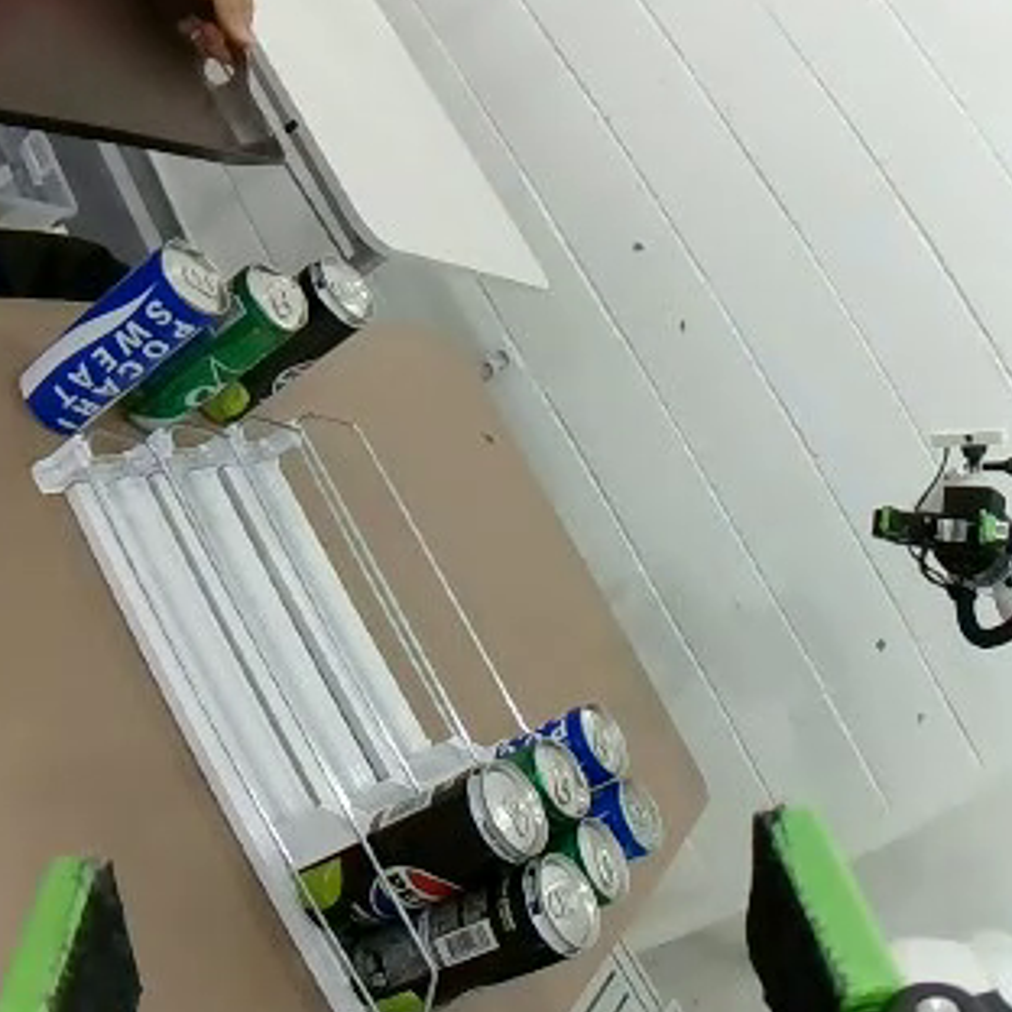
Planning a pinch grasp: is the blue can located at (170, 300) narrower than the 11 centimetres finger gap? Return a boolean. True
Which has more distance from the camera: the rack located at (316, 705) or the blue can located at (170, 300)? rack
